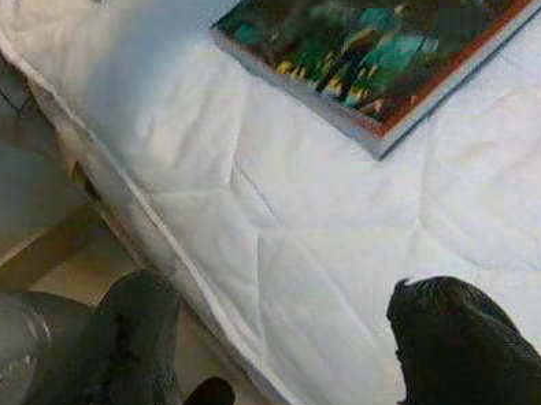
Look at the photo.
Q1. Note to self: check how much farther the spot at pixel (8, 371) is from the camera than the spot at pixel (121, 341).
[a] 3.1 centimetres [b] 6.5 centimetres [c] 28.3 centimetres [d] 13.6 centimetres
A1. [c] 28.3 centimetres

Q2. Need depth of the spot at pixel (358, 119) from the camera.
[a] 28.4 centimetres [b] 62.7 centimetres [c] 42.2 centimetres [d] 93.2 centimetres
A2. [a] 28.4 centimetres

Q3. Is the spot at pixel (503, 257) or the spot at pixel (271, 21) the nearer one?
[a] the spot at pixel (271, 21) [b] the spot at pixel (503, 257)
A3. [b] the spot at pixel (503, 257)

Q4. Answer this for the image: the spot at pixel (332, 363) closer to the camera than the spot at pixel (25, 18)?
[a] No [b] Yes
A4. [b] Yes

